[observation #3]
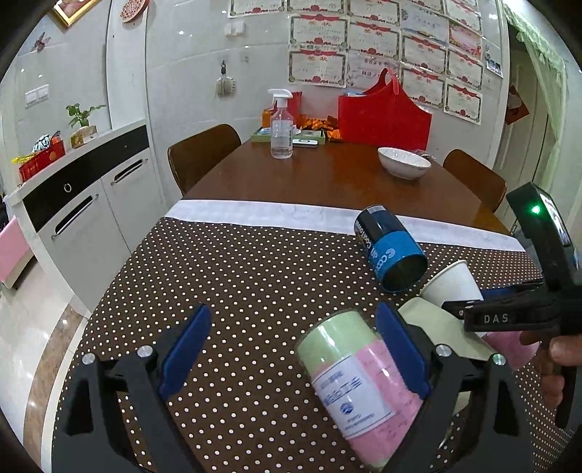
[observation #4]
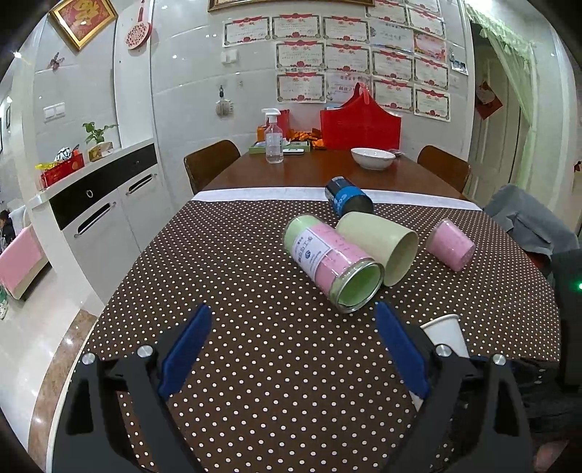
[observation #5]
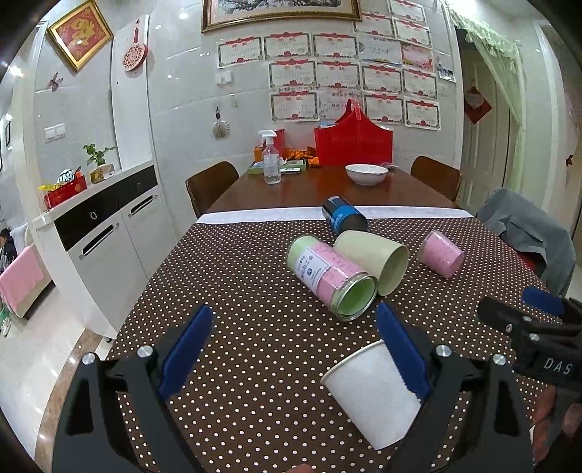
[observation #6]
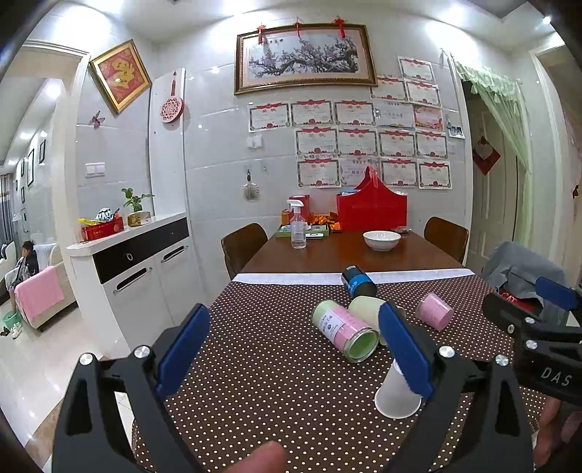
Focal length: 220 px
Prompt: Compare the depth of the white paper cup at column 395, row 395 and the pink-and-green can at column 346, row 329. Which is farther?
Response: the pink-and-green can

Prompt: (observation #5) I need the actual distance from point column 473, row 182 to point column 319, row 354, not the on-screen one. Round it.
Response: 256 centimetres

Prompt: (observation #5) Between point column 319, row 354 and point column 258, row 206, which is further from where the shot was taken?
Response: point column 258, row 206

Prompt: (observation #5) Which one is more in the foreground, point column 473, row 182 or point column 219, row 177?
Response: point column 219, row 177

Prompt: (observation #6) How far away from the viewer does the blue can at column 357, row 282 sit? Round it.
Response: 53 centimetres

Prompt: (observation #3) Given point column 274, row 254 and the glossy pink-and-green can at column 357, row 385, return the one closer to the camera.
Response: the glossy pink-and-green can at column 357, row 385

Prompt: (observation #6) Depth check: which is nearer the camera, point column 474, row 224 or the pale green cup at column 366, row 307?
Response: the pale green cup at column 366, row 307

